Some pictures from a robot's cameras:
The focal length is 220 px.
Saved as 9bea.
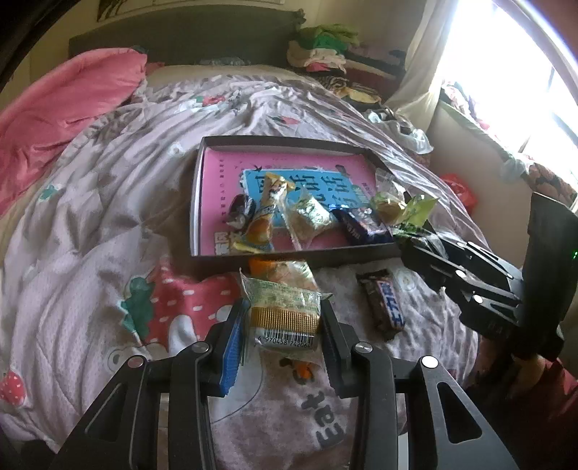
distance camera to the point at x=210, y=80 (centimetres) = 63.0
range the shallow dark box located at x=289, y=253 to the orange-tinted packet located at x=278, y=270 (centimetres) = 1.9
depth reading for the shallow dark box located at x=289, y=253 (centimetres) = 19.0
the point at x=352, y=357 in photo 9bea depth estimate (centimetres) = 7.5
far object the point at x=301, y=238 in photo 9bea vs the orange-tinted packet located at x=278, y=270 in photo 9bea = point at x=301, y=238 in photo 9bea
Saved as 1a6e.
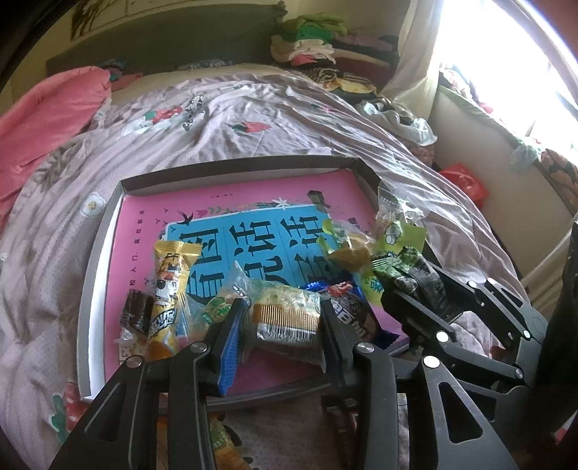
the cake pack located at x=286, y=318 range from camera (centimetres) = 9.9
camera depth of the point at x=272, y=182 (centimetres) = 25.4
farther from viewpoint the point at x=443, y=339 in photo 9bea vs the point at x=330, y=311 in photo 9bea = point at x=443, y=339 in photo 9bea
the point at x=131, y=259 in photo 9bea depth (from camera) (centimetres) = 18.4
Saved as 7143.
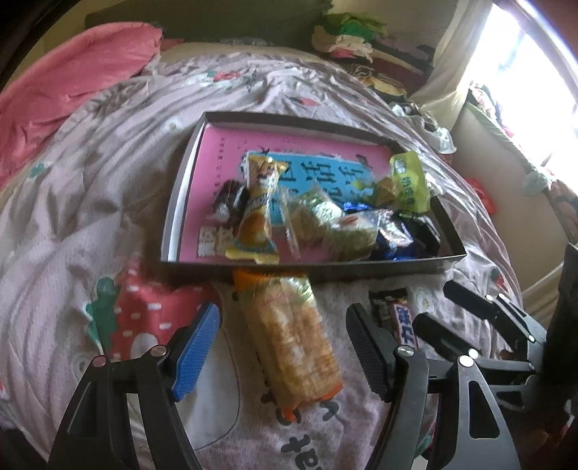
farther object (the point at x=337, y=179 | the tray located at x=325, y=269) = point at x=337, y=179
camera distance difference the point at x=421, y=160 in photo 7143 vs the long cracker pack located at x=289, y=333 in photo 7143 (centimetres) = 22.5
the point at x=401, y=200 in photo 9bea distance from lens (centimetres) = 25.9
